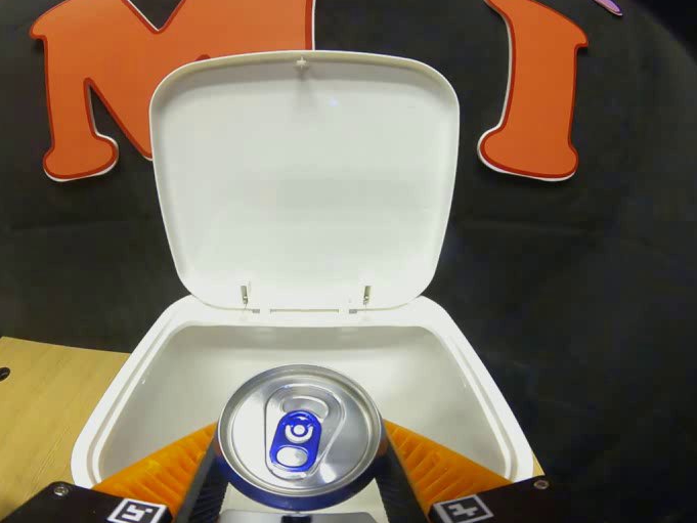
Does the camera see the spot at pixel (478, 477) at a greater distance than the spot at pixel (227, 233)?
1. Yes
2. No
Answer: 2
the depth at the spot at pixel (555, 309)?
1. 0.06 metres
2. 0.12 metres
3. 0.52 metres
4. 0.25 metres
Answer: 3
Between the spot at pixel (327, 499) and the spot at pixel (513, 347), which is nearer the lens?
1. the spot at pixel (513, 347)
2. the spot at pixel (327, 499)
Answer: 2
how far is the spot at pixel (327, 499) from the spot at pixel (227, 233) in real life
1. 0.19 metres
2. 0.06 metres
3. 0.11 metres
4. 0.04 metres
Answer: 1
Find the depth of the spot at pixel (82, 248).
1. 0.35 metres
2. 0.20 metres
Answer: 1
